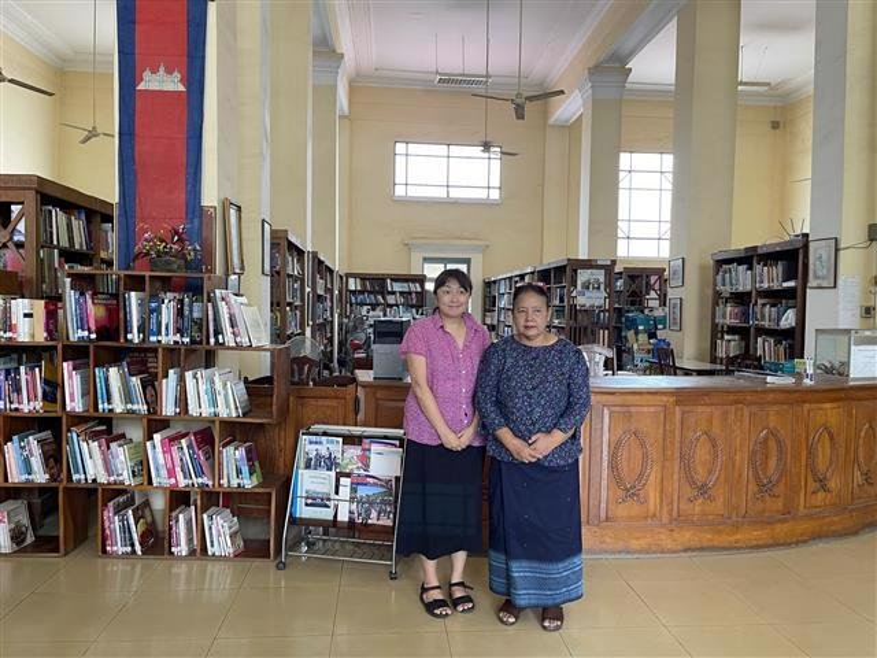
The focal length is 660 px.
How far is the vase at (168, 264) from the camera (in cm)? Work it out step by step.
Edge pixels: (149, 263), (186, 265)
Real size: about 20.7 cm
Apparent size = sqrt((186 - 149)^2 + (265 - 263)^2) = 37 px
Distance from the camera = focal length * real size / apparent size = 660 * 20.7 / 37 = 369.2 cm
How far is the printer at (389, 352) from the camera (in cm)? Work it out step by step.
Edge pixels: (392, 317), (388, 379)
Real size: about 37.1 cm
Apparent size = sqrt((392 - 388)^2 + (379 - 317)^2) = 62 px
Distance from the camera = focal length * real size / apparent size = 660 * 37.1 / 62 = 394.9 cm
